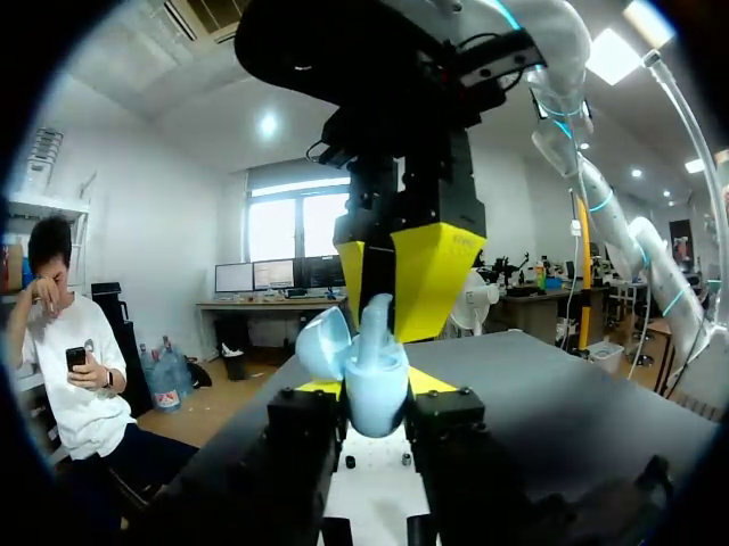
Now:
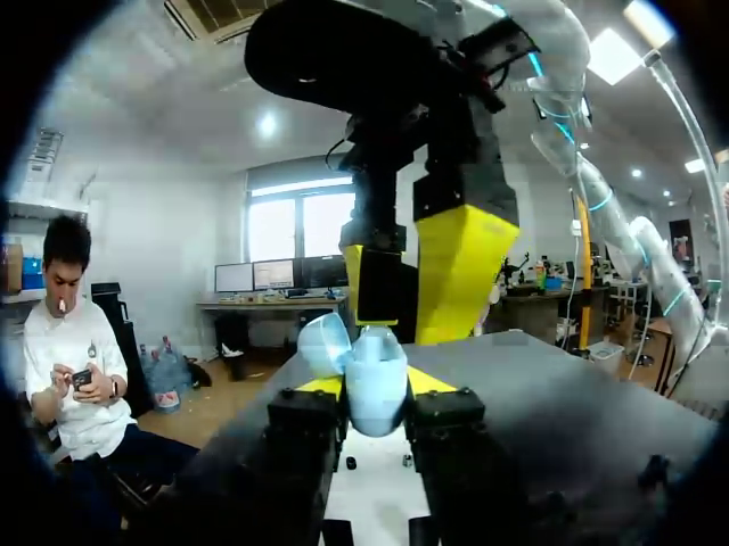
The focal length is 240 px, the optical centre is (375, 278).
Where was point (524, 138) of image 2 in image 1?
[524, 138]
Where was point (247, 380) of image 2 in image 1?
[247, 380]
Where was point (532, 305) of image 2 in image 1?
[532, 305]
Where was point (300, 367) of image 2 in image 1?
[299, 367]
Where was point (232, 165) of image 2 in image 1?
[233, 165]
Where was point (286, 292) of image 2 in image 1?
[286, 292]
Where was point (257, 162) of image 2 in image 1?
[257, 162]
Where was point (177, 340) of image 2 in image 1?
[177, 340]
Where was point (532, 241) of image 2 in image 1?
[532, 241]
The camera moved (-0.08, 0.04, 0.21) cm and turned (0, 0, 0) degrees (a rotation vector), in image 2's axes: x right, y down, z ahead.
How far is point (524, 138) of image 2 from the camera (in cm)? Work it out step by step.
In image 1: (524, 138)
Lens distortion: too large to triangulate
Estimated depth ≈ 232.1 cm
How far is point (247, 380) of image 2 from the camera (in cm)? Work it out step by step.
In image 1: (247, 380)
Lens distortion: too large to triangulate
Estimated depth ≈ 185.6 cm
